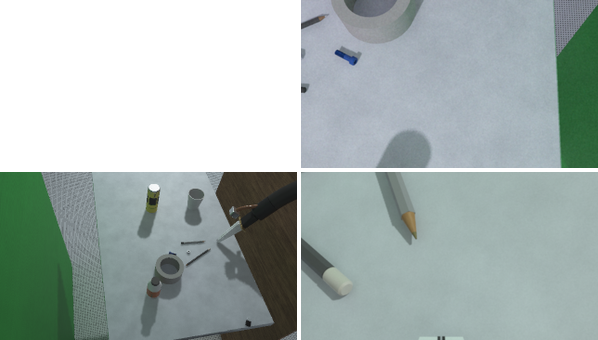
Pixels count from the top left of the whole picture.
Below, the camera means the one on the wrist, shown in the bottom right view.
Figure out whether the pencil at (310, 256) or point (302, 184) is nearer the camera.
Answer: The pencil at (310, 256).
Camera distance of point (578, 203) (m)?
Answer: 0.14 m.
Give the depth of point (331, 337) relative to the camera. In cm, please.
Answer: 15 cm.
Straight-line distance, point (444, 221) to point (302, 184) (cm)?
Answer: 10 cm.
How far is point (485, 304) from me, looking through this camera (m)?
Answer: 0.14 m.
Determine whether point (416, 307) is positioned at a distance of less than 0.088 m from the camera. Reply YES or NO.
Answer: NO.
